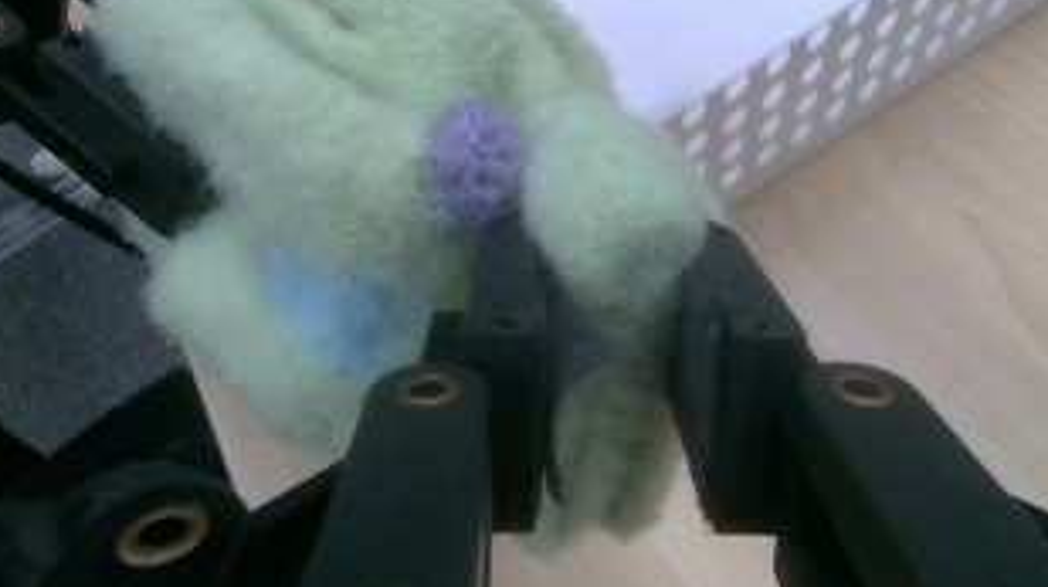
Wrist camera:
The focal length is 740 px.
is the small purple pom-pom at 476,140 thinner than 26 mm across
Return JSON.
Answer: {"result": true}
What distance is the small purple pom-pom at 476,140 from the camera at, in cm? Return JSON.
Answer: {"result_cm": 9}
